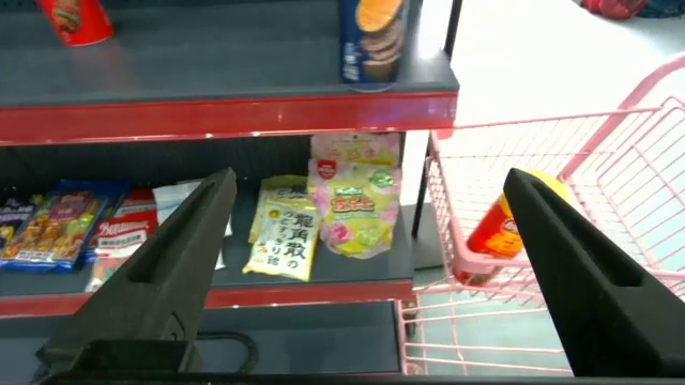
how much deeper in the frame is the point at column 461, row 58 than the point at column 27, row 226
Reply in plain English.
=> Looks like 163.0 centimeters.
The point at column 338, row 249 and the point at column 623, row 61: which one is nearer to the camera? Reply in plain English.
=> The closer one is the point at column 338, row 249.
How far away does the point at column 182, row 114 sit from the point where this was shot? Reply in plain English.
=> Estimated at 37.8 centimeters.
